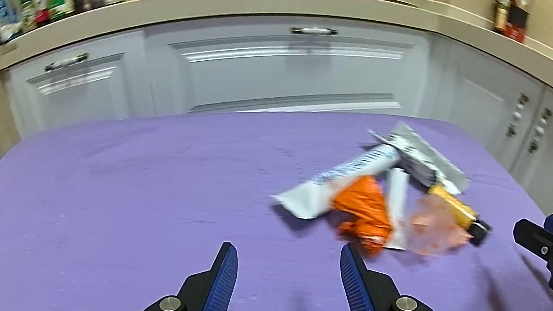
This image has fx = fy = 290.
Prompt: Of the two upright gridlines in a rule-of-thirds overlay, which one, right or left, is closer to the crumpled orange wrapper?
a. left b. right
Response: b

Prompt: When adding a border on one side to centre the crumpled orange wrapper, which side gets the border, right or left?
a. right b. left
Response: a

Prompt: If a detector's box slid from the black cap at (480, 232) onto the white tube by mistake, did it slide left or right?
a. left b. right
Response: a

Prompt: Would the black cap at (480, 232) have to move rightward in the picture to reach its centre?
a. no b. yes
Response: a

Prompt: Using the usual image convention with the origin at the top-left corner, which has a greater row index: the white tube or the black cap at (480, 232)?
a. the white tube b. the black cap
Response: b

